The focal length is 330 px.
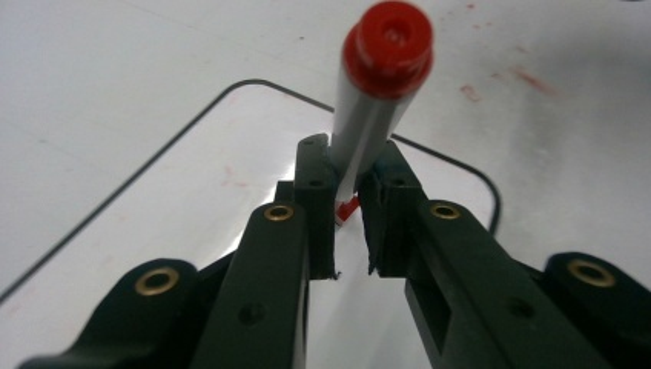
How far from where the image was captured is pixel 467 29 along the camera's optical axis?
0.244 meters

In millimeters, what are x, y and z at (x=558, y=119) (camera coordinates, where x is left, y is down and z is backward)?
(-139, -39, -196)

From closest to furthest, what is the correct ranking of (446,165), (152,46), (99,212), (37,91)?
(99,212)
(446,165)
(37,91)
(152,46)

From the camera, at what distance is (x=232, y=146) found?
0.173 m

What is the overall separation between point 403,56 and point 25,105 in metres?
0.230

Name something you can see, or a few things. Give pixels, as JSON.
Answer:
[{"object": "red marker", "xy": [375, 116]}]

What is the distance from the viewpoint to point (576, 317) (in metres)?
0.053

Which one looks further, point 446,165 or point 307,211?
point 446,165

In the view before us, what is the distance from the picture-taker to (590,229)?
0.156 m

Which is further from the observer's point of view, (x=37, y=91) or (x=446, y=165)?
(x=37, y=91)

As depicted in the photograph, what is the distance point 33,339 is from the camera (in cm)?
12.1

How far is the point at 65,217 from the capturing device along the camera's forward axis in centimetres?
15.0

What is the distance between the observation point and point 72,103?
0.190 meters

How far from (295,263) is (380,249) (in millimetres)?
30

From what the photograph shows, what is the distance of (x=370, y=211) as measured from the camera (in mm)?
92

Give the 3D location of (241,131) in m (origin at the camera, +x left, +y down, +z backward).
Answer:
(0.044, -0.028, -0.179)

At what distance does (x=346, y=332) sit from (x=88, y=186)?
139 millimetres

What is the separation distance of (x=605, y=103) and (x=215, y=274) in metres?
0.250
